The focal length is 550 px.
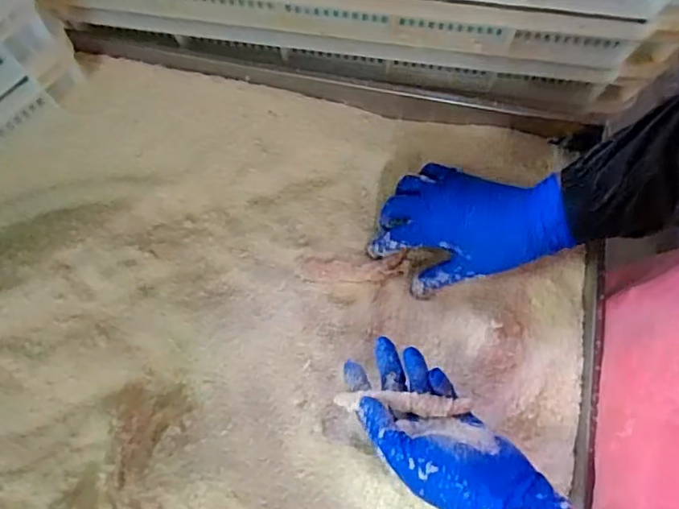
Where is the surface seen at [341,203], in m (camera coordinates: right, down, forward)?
(0.002, -0.050, 0.538)

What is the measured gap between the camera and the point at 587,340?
18.46 inches

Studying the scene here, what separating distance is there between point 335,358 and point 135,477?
0.193m

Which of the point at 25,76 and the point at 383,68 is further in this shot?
the point at 383,68

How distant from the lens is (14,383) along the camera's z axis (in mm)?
483

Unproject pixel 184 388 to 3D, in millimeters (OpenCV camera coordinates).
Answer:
(-141, 122, 498)

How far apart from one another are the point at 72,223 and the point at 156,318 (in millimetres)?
132

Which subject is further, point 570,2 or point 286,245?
point 286,245

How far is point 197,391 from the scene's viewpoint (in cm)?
48.8

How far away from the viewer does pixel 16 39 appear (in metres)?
0.412

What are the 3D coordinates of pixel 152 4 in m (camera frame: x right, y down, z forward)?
(-0.165, -0.221, 0.484)

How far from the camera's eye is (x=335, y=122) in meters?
0.547

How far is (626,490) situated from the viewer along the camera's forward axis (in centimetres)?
31.4

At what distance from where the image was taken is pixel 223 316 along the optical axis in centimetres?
50.8

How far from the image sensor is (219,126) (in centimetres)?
54.6

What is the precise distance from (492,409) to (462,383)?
0.105ft

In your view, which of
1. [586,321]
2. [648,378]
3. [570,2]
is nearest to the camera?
[648,378]

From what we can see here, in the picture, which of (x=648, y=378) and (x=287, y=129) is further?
(x=287, y=129)

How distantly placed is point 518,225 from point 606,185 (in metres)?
0.072

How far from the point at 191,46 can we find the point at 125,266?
0.221 m

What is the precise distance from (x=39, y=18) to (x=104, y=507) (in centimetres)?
39.2

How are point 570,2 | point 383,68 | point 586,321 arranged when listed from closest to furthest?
point 570,2 < point 586,321 < point 383,68

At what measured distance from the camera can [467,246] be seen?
456mm
